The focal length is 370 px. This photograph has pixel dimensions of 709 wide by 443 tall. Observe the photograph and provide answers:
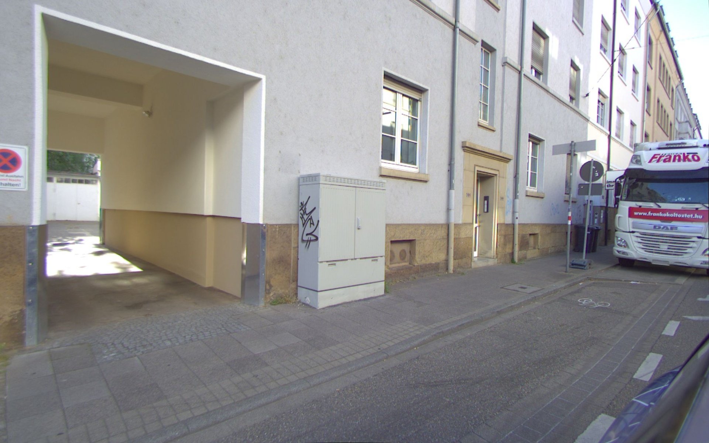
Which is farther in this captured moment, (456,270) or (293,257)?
(456,270)

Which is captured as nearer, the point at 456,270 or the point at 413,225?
the point at 413,225

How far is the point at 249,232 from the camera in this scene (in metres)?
5.18

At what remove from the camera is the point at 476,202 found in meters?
10.4

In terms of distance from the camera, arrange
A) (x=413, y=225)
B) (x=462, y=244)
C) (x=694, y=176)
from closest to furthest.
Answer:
(x=413, y=225) → (x=462, y=244) → (x=694, y=176)

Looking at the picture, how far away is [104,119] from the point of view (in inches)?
487

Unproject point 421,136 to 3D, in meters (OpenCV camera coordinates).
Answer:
(1.52, -1.66, 7.84)

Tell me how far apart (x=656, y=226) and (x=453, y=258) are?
21.6ft

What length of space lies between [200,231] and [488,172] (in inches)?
286

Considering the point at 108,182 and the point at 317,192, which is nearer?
the point at 317,192

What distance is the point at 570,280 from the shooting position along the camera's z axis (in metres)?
7.98

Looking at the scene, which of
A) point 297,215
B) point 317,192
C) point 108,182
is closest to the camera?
point 317,192

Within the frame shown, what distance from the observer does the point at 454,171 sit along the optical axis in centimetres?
822

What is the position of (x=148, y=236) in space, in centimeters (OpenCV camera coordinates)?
(-489, 44, 890)

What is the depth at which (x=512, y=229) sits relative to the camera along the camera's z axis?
10634 millimetres

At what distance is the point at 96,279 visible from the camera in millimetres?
6532

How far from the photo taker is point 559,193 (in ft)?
43.8

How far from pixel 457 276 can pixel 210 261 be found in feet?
16.0

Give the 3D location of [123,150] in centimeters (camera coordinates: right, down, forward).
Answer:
(-639, -181, 1037)

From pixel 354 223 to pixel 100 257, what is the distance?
727 centimetres

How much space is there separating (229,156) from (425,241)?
4179 millimetres

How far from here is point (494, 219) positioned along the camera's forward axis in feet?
32.8

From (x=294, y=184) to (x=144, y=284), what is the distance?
318 cm
